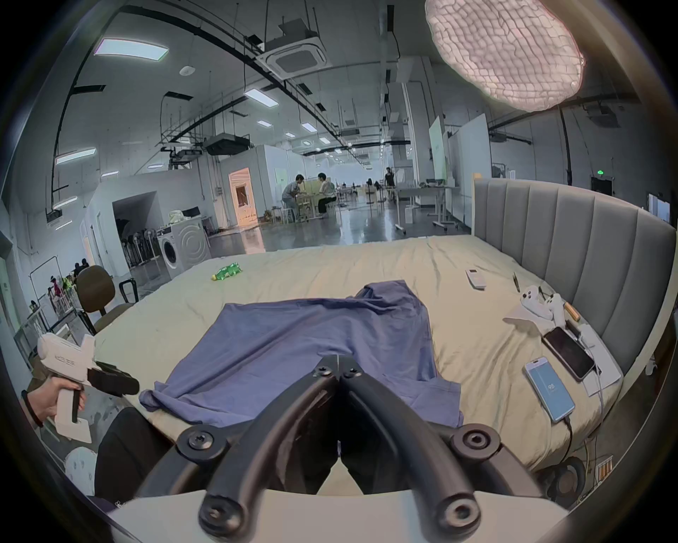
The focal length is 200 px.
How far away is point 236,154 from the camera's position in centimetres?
631.8

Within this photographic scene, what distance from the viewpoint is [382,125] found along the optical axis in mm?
6292

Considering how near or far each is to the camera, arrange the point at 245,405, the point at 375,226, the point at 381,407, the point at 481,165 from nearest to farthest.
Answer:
the point at 381,407 < the point at 245,405 < the point at 481,165 < the point at 375,226

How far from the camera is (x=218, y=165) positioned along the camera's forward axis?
6.456m

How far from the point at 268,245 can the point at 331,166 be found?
15.487ft

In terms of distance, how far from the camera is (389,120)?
5856mm

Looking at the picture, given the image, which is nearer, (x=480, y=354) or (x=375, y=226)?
(x=480, y=354)

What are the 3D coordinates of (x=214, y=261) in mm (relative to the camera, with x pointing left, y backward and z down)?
(927, -1312, -77)

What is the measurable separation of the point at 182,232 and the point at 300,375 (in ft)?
9.529

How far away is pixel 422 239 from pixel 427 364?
90.7cm

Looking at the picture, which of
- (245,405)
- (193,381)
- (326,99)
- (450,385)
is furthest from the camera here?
(326,99)

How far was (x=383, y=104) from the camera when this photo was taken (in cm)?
559.4

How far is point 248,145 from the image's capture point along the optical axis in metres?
6.186

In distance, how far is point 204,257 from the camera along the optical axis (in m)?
2.612

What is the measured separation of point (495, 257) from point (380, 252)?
557 millimetres

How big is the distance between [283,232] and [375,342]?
4697 millimetres

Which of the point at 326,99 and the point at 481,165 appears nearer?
the point at 481,165

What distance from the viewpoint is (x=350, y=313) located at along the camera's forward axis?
0.544 metres

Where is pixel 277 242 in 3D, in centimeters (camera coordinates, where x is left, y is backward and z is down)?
(124.9, -392.3, -59.7)

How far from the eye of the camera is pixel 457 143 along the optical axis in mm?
2782

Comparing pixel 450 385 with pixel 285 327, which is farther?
pixel 285 327

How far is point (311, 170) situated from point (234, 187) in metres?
3.124

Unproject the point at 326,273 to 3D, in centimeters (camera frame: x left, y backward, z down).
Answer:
(5.5, -83.1, 0.7)
